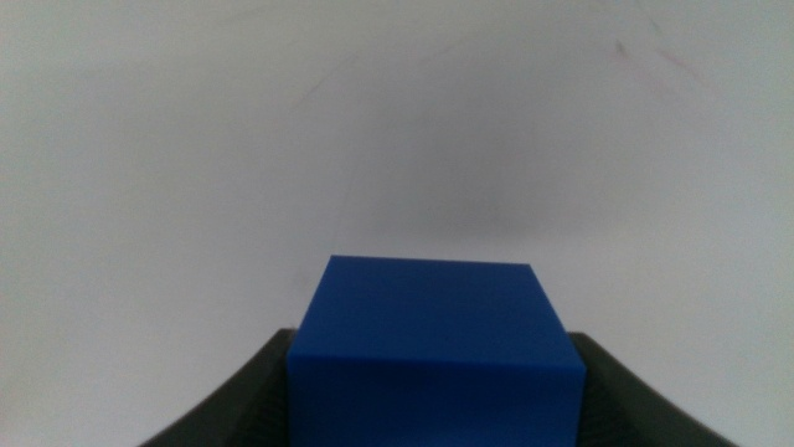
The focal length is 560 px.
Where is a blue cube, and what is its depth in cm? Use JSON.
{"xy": [434, 361], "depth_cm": 9.7}
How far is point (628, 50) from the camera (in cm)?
18.2
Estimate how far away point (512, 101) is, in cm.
18.7
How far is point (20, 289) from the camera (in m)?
0.21
